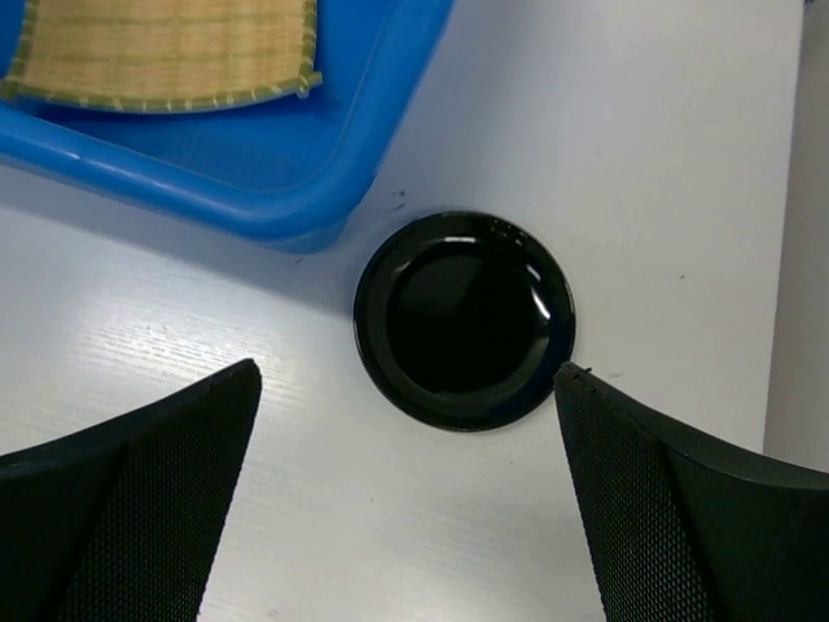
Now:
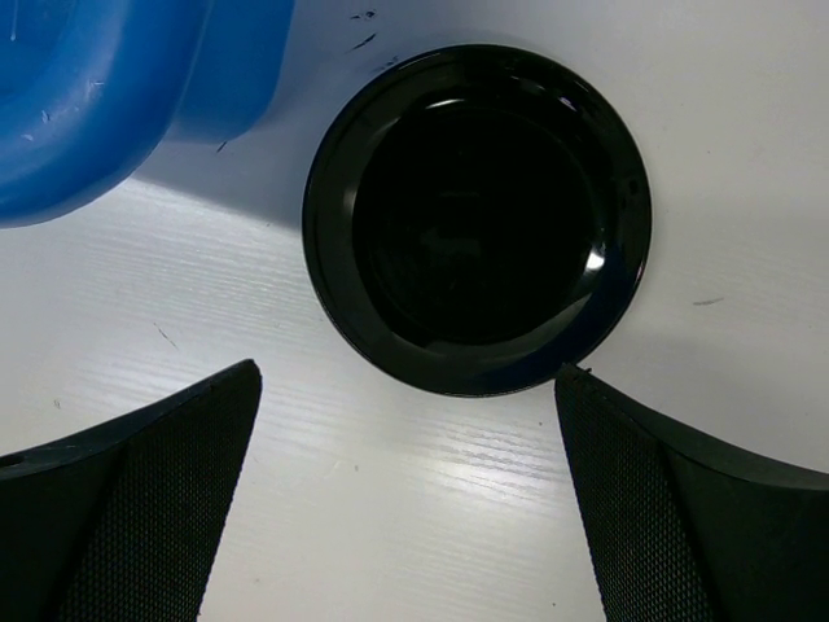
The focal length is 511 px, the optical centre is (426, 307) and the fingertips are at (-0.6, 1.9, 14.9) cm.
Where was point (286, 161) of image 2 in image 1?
[342, 272]
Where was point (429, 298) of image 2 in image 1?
[434, 363]
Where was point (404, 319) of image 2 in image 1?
[418, 376]
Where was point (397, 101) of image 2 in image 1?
[421, 238]
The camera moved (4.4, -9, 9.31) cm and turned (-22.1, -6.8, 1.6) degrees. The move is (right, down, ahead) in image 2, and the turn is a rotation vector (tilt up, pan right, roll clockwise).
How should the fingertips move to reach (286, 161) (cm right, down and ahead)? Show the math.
In image 1: (342, 272)
Lens distortion: small
Without the rotation = (342, 272) rotated by (22.1, 6.8, -1.6) degrees = (394, 61)
Parallax in x = 394 - 286 = 108 px
Pixels from centre = 394 - 426 = -32 px
Depth = (focal length * move right - pixels from centre * move ahead) / parallax = (511 * 4.4 - (-32) * 9.31) / 108 = (2248.4 - (-297.92)) / 108 = 2546.32 / 108 = 23.6 cm
Right of the camera = (x - centre x) * depth / focal length = (286 - 426) * 23.6 / 511 = -6.5 cm
Down from the camera = (y - centre y) * depth / focal length = (161 - 307) * 23.6 / 511 = -6.7 cm
Offset = (right, down, depth) - fingertips = (-6.5, -6.7, 23.6) - (-0.6, 1.9, 14.9) = (-5.9, -8.6, 8.7) cm
Between the fingers? no
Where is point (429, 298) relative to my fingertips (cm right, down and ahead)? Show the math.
In image 1: (434, 363)
Lens distortion: small
Without the rotation = (434, 363) rotated by (22.1, 6.8, -1.6) degrees = (496, 160)
Parallax in y = 160 - 298 = -138 px
Pixels from centre = 160 - 307 = -147 px
Depth = (focal length * move down - pixels from centre * move ahead) / parallax = (511 * (-9) - (-147) * 9.31) / (-138) = (-4599 - (-1368.57)) / (-138) = -3230.43 / (-138) = 23.4 cm
Right of the camera = (x - centre x) * depth / focal length = (429 - 426) * 23.4 / 511 = 0.1 cm
Down from the camera = (y - centre y) * depth / focal length = (298 - 307) * 23.4 / 511 = -0.4 cm
Offset = (right, down, depth) - fingertips = (0.1, -0.4, 23.4) - (-0.6, 1.9, 14.9) = (0.7, -2.3, 8.5) cm
Between the fingers? no
